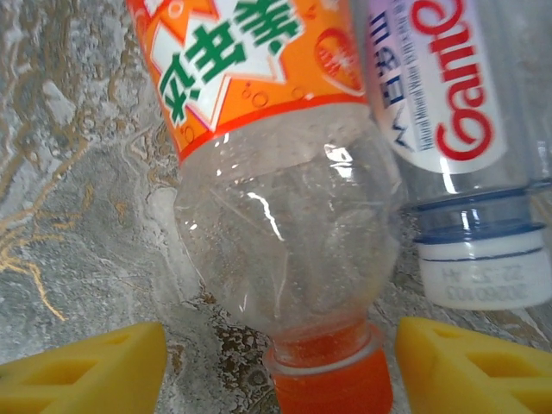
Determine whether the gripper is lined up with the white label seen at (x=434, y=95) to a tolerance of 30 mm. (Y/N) N
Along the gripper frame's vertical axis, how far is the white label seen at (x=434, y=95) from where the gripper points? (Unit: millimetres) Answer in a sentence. You'd move 63 mm up.
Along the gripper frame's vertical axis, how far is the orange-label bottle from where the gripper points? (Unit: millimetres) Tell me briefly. About 69 mm up.
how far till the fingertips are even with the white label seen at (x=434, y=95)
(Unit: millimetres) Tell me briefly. Estimated 10 mm.
